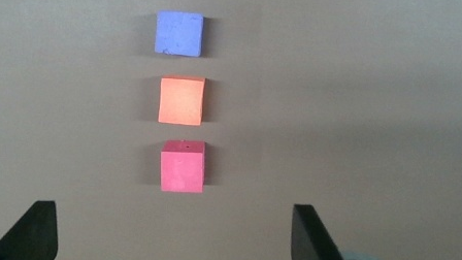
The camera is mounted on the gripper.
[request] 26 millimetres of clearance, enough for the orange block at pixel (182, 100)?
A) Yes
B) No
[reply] B)
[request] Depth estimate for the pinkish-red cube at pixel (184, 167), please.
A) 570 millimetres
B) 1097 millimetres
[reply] A)
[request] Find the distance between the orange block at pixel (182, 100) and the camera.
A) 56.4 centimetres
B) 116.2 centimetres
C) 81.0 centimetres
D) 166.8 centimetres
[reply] A)
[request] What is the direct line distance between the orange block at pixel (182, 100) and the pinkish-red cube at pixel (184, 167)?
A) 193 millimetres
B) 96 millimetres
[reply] B)
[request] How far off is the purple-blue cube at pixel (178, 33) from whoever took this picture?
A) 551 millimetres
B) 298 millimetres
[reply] A)
